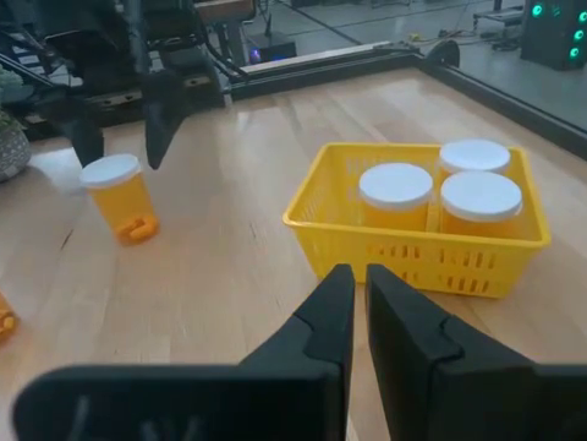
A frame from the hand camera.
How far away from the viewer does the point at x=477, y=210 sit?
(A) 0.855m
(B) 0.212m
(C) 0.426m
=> (B)
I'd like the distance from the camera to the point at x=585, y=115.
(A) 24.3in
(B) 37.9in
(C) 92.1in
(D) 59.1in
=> (C)
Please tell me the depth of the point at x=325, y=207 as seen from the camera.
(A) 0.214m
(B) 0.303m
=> (B)
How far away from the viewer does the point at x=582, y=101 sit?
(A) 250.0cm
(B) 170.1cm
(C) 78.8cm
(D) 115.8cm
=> (A)
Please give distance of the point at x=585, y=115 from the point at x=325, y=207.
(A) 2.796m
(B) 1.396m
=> (A)
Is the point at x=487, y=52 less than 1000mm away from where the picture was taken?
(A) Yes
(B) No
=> (B)
